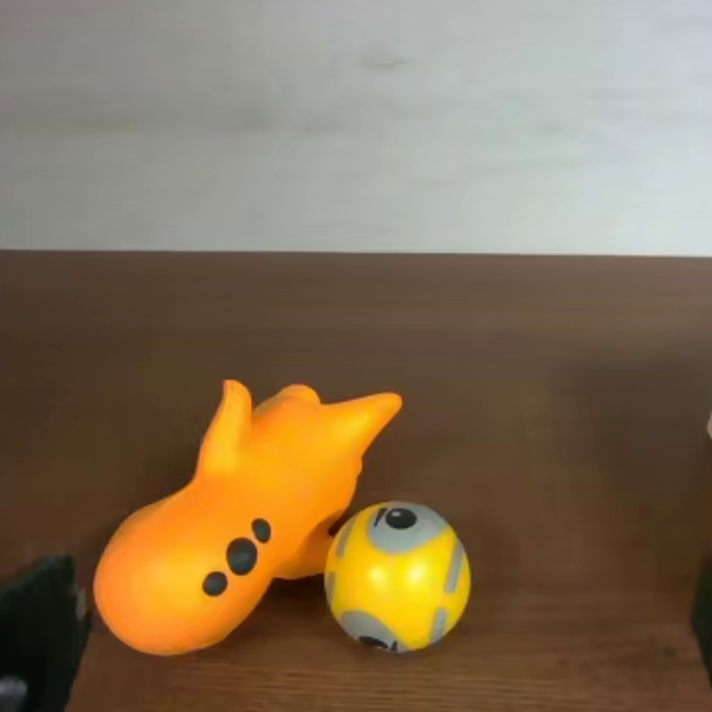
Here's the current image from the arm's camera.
Work out how far left or right the orange toy near [232, 534] is from the claw.

6.1 cm to the left.

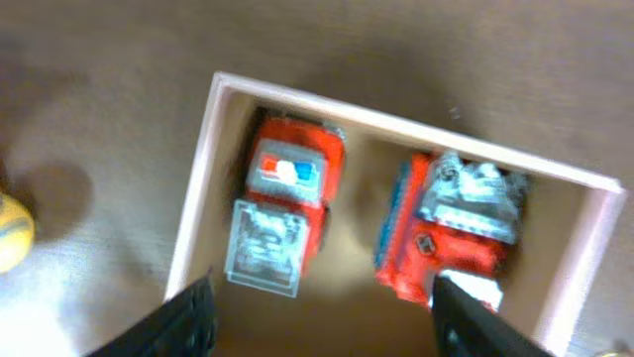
Work out how far left or right the yellow ball is from the claw.

21.9 cm to the left.

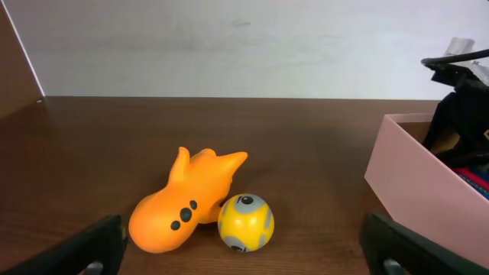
Work out how far left or right the orange toy is from the claw.

6.3 cm to the left.

